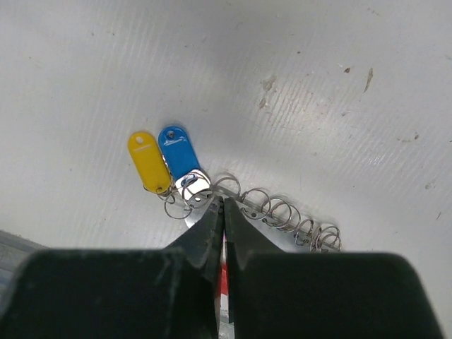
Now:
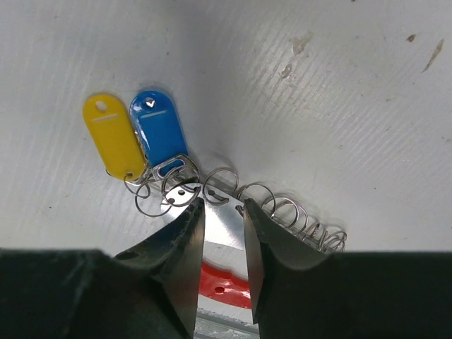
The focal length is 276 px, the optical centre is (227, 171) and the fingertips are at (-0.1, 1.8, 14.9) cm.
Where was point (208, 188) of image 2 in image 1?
[218, 195]
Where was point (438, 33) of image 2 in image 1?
[366, 65]
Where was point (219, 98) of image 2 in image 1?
[218, 127]
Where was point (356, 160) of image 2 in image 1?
[331, 164]
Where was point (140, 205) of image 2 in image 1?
[168, 211]
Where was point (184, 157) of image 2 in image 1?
[198, 172]
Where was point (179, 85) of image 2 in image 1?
[190, 121]
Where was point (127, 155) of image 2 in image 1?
[158, 173]
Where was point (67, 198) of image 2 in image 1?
[117, 210]
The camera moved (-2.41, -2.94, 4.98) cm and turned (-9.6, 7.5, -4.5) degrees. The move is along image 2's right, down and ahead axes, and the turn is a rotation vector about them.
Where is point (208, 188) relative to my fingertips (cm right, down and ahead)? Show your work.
Same point in image 1: (218, 195)
Lens distortion: small
Without the rotation = (218, 195) rotated by (9.6, -7.5, 4.5) degrees = (181, 146)
Shift in y = 146 - 188 = -42 px
Pixels from centre = 146 - 171 = -25 px
Depth = (focal length * move down - pixels from centre * move ahead) / shift = (276 * (-2.94) - (-25) * 4.98) / (-42) = (-811.44 - (-124.5)) / (-42) = -686.94 / (-42) = 16.4 cm
Right of the camera = (x - centre x) * depth / focal length = (208 - 227) * 16.4 / 276 = -1.1 cm
Down from the camera = (y - centre y) * depth / focal length = (188 - 171) * 16.4 / 276 = 1.0 cm
Offset = (right, down, depth) - fingertips = (-1.1, 1.0, 16.4) - (-0.1, 1.8, 14.9) = (-1.0, -0.8, 1.5) cm
Between the fingers? maybe
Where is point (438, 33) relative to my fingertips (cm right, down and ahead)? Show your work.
Same point in image 1: (366, 65)
Lens distortion: small
Without the rotation = (366, 65) rotated by (9.6, -7.5, 4.5) degrees = (342, 27)
Shift in x = 342 - 438 = -96 px
Pixels from centre = 342 - 227 = 115 px
Depth = (focal length * move right - pixels from centre * move ahead) / shift = (276 * (-2.41) - 115 * 4.98) / (-96) = (-665.16 - 572.7) / (-96) = -1237.86 / (-96) = 12.9 cm
Right of the camera = (x - centre x) * depth / focal length = (438 - 227) * 12.9 / 276 = 9.9 cm
Down from the camera = (y - centre y) * depth / focal length = (33 - 171) * 12.9 / 276 = -6.5 cm
Offset = (right, down, depth) - fingertips = (9.9, -6.5, 12.9) - (-0.1, 1.8, 14.9) = (10.0, -8.3, -2.0) cm
Between the fingers? no
